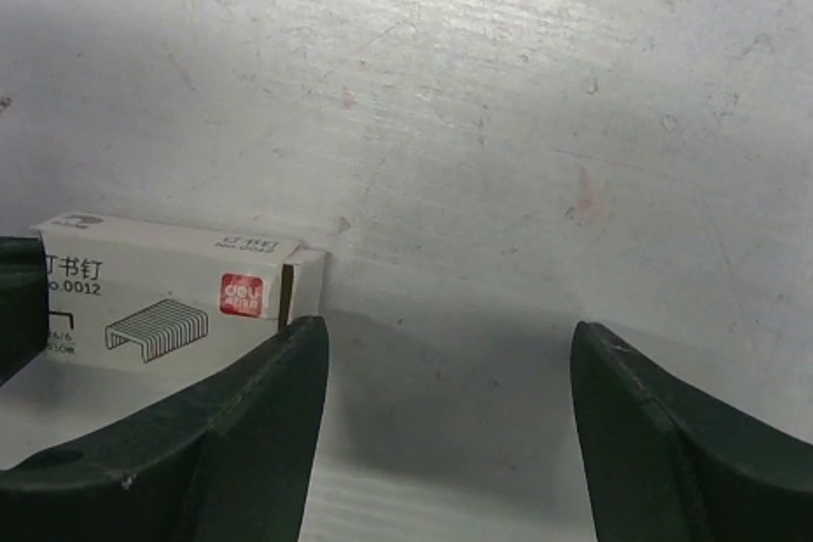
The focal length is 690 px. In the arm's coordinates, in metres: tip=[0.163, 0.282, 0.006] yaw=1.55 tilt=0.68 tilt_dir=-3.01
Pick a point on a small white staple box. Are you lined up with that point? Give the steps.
Small white staple box: at (147, 296)
Going straight down, the gripper lands at: (450, 330)
Error right in the image ≈ -0.059 m
Error up in the image ≈ 0.011 m
Image right, in the arm's axes = (cos(yaw), sin(yaw)) = (cos(1.55), sin(1.55)) = (0.021, 1.000)
Image up, in the arm's axes = (-sin(yaw), cos(yaw)) = (-1.000, 0.021)
Move = error right × image right + error up × image up = -0.059 × (0.021, 1.000) + 0.011 × (-1.000, 0.021) = (-0.012, -0.059) m
Goal = tip + move = (0.163, 0.282) + (-0.012, -0.059) = (0.151, 0.223) m
Length of the move = √((-0.012)² + (-0.059)²) = 0.060 m
Lined up (within 0.02 m)? 0.060 ≥ 0.02, so no
